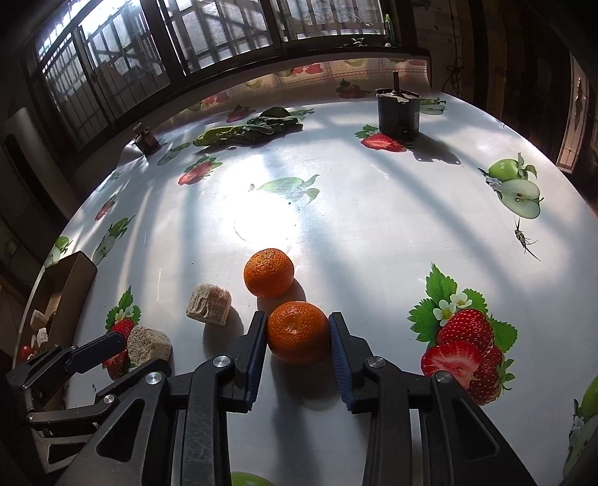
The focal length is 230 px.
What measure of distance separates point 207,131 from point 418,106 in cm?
33.6

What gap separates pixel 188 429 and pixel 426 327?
4.95 inches

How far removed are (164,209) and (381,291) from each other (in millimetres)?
270

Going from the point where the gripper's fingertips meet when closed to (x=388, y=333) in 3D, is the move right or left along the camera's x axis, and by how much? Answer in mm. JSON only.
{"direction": "right", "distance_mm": 52}

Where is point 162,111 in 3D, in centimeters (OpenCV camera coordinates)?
(-77.7, -85.4, 96.6)

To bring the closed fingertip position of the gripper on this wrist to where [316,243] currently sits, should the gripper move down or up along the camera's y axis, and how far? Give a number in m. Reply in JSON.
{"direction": "up", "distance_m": 0.048}

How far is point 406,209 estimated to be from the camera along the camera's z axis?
17.1 centimetres

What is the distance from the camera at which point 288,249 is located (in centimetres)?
17.2

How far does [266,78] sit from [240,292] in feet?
1.743

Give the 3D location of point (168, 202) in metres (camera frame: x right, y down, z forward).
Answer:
(-0.170, -0.075, 0.268)

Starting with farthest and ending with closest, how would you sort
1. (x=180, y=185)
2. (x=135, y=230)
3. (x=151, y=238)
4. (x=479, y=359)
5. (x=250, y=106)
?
(x=250, y=106) → (x=180, y=185) → (x=135, y=230) → (x=151, y=238) → (x=479, y=359)

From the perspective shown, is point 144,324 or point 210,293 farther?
point 144,324

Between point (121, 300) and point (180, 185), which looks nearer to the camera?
point (121, 300)

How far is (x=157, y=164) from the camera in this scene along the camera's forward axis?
40.2 cm

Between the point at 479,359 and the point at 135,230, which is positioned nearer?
the point at 479,359

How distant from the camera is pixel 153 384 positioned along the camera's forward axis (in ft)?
0.198

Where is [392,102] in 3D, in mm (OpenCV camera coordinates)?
(119, -190, 215)

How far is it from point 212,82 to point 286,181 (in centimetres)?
114.8

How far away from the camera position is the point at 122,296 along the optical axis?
0.600ft

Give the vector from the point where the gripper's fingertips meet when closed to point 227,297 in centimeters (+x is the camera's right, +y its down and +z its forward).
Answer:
(-4.4, -1.2, 0.9)

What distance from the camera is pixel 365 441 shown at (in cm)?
8.5

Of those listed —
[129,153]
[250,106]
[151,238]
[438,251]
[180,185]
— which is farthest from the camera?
[129,153]

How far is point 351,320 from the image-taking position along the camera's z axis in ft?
0.422

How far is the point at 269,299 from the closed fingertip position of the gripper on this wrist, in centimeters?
2.8

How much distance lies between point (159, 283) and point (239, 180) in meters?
0.148

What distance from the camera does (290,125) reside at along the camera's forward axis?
331mm

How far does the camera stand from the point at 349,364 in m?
0.077
